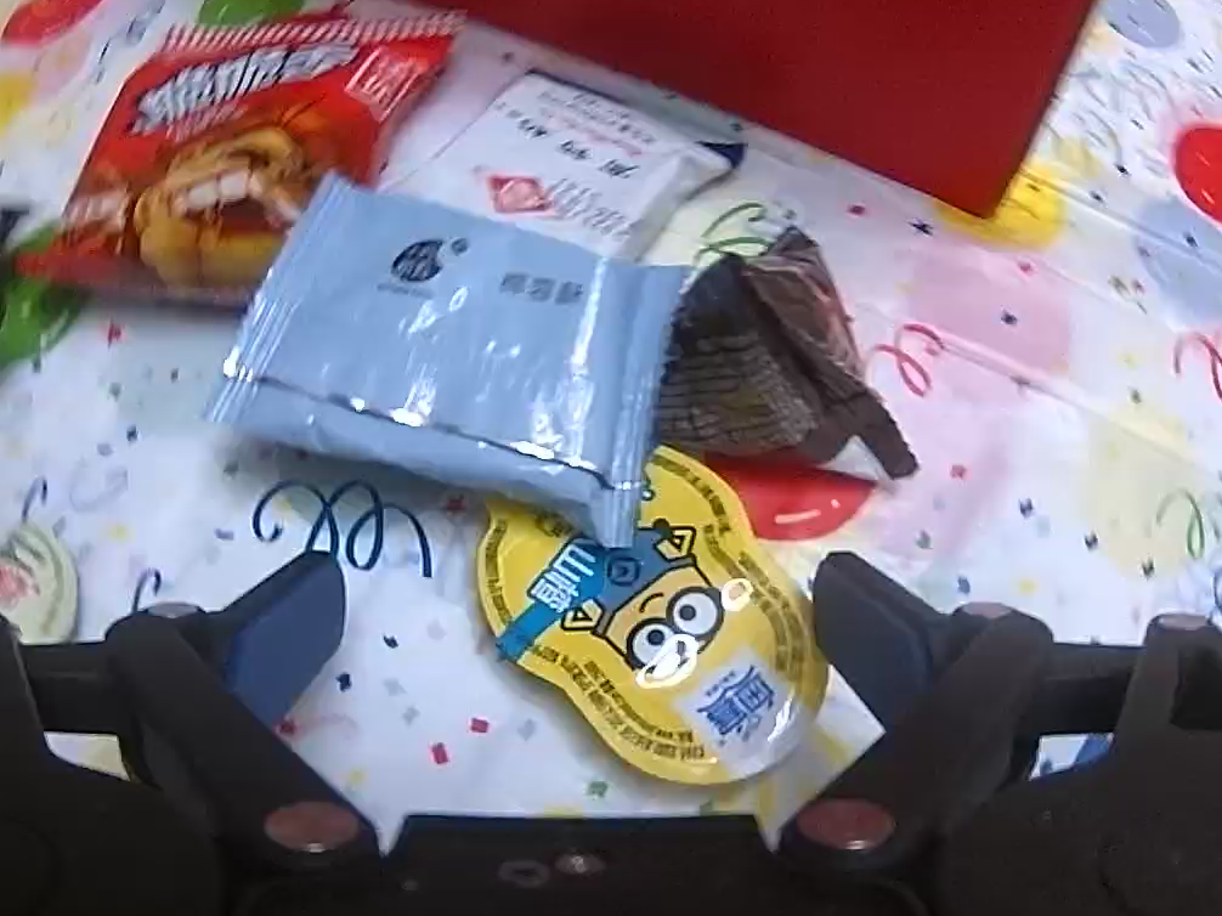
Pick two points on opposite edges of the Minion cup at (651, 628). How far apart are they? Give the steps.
True span ~ 5.3 cm
Edge pixels: (522, 668), (792, 585)
Span in pixels = sqrt((792 - 522)**2 + (668 - 585)**2) = 282 px
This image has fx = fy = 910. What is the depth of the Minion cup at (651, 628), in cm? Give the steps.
Depth = focal length * true span / span in pixels = 910 * 5.3 / 282 = 17.1 cm
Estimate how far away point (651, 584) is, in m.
0.17
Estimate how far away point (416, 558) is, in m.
0.18
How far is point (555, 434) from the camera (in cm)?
16.5
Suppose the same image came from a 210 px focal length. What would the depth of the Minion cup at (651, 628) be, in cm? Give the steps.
Depth = focal length * true span / span in pixels = 210 * 5.3 / 282 = 3.9 cm
